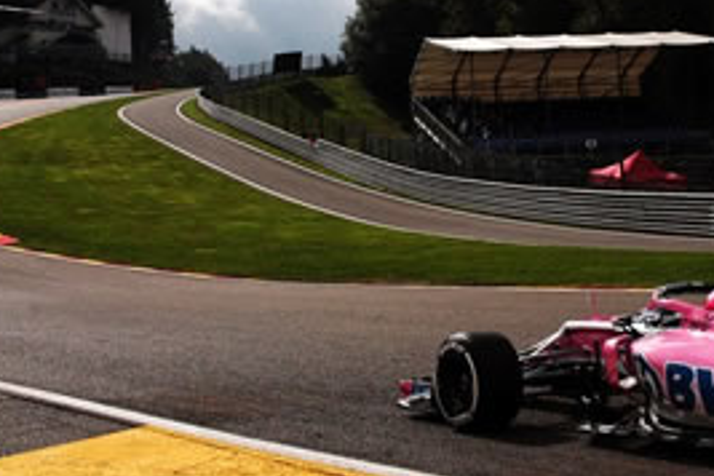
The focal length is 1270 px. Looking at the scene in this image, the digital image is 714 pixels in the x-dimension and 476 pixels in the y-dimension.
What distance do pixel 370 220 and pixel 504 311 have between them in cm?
2269

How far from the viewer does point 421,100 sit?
2564 inches

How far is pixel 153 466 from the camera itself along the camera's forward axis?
7.93m

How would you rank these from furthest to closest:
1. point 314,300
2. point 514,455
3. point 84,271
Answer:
1. point 84,271
2. point 314,300
3. point 514,455

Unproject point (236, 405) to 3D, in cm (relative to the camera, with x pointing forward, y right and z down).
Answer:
(964, -85, 120)

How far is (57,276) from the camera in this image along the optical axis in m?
21.0

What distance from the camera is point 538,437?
321 inches

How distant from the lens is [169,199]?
40.9 metres

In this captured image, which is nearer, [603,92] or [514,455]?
[514,455]

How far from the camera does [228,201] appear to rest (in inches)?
1614

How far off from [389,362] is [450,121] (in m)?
51.5

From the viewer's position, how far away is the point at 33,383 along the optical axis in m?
10.9

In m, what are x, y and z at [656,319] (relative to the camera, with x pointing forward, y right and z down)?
(8.07, 1.92, 0.53)

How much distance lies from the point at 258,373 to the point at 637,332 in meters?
3.88

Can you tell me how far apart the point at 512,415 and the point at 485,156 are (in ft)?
109

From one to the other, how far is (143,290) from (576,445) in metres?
11.8

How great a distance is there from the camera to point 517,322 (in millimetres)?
13281

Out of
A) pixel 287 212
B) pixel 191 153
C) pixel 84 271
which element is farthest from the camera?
pixel 191 153

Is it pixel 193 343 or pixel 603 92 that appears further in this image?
pixel 603 92

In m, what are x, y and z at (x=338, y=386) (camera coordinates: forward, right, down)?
(10.09, -0.12, 1.14)

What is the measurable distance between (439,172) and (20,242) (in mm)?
18137

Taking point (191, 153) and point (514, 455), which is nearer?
point (514, 455)

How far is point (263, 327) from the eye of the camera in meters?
13.7
